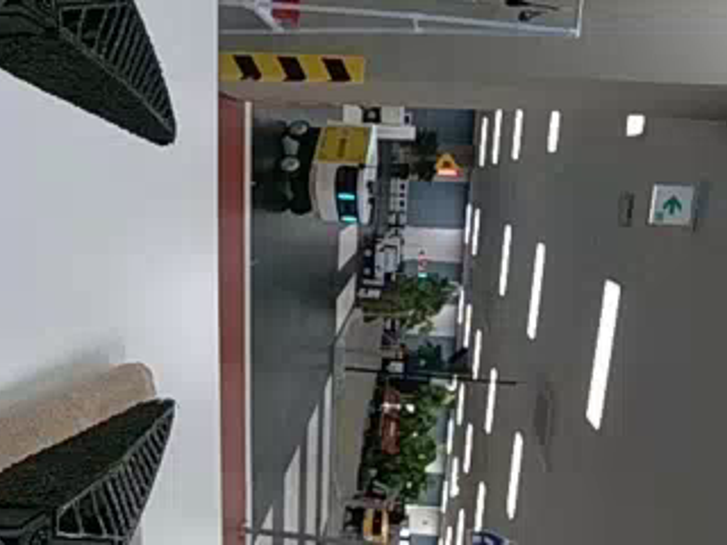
**Give me the direct distance from point <648, 393> to point <351, 250>. Measure in meters.**
5.35 meters

**Depth-wise, point <351, 250> or point <255, 316>: which comes first?**
point <255, 316>

**Measure the straight-line distance from point <255, 316> to point <316, 266>. Measure in meters.**
1.98 meters

**Point <580, 430> — depth (meters)?**
4.52 meters

